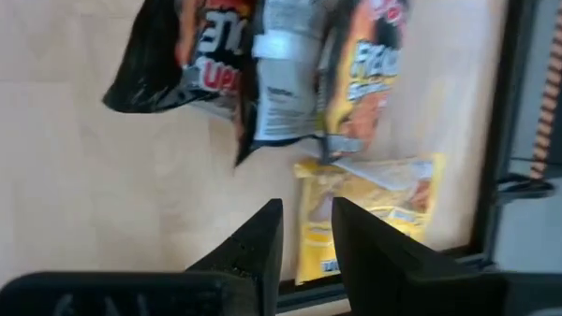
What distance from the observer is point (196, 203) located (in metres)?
0.25

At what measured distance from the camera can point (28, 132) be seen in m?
0.21

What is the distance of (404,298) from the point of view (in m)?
0.06

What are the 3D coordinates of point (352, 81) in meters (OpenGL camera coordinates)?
(0.041, 0.044, -0.174)

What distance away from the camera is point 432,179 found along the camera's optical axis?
0.28 meters

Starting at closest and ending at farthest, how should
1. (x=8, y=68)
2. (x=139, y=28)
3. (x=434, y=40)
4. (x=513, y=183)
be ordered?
(x=139, y=28) → (x=8, y=68) → (x=434, y=40) → (x=513, y=183)

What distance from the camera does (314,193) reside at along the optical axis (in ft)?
0.85

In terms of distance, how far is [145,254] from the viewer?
248 mm

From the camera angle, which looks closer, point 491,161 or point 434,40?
point 434,40

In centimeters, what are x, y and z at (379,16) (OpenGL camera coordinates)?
(5.5, 7.9, -16.9)

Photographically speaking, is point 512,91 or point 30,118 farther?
point 512,91

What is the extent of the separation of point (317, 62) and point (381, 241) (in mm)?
110

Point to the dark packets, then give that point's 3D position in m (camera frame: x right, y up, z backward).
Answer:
[280,105], at (0.000, 0.025, -0.145)

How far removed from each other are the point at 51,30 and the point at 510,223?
475mm

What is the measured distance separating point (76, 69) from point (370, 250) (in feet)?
0.75

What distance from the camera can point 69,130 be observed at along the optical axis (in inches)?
8.39

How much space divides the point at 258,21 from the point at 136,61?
0.05m

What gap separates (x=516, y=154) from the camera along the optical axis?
1.074 ft
